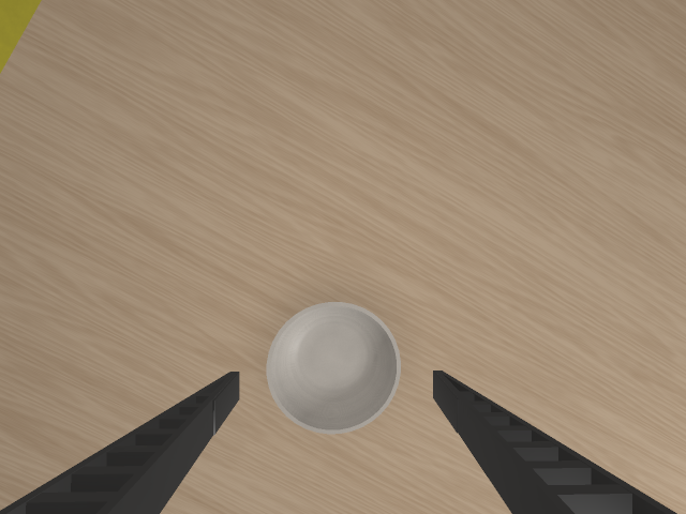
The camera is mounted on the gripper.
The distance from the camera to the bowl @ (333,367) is 206 millimeters.
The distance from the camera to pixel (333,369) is 206 millimeters.
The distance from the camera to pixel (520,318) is 217 millimeters.
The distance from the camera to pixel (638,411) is 226 millimeters.
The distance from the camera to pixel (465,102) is 208 millimeters.
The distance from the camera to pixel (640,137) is 217 millimeters.
